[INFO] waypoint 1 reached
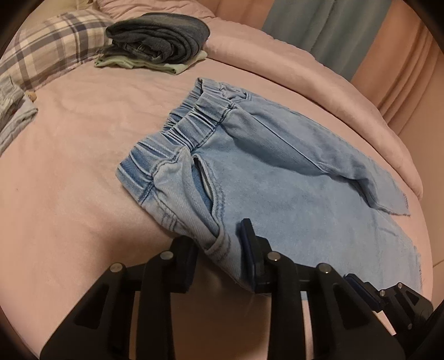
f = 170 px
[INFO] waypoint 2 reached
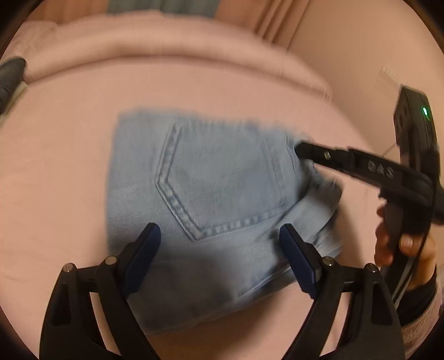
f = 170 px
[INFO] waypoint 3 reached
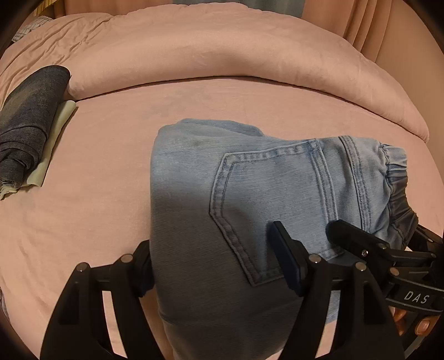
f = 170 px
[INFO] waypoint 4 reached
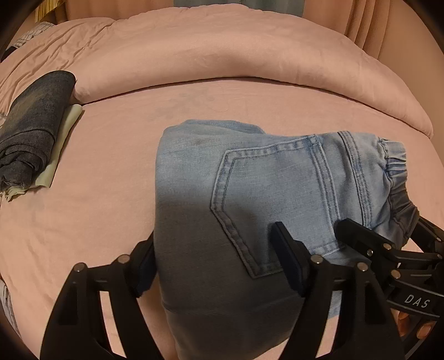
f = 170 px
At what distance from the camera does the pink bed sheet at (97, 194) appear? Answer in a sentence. Looking through the camera, the pink bed sheet at (97, 194) is about 15.2 cm away.
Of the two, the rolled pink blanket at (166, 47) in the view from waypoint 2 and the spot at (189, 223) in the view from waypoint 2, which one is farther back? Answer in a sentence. Between the rolled pink blanket at (166, 47) in the view from waypoint 2 and the spot at (189, 223) in the view from waypoint 2, the object deeper in the scene is the rolled pink blanket at (166, 47) in the view from waypoint 2.
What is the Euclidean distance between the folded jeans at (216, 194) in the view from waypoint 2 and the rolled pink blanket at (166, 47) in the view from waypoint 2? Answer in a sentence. The folded jeans at (216, 194) in the view from waypoint 2 and the rolled pink blanket at (166, 47) in the view from waypoint 2 sit about 39.6 cm from each other.
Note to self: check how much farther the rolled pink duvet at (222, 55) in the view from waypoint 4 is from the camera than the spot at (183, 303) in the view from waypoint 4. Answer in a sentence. The range offset of the rolled pink duvet at (222, 55) in the view from waypoint 4 beyond the spot at (183, 303) in the view from waypoint 4 is 13.0 cm.
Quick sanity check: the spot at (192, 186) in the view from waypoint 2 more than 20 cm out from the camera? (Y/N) N.
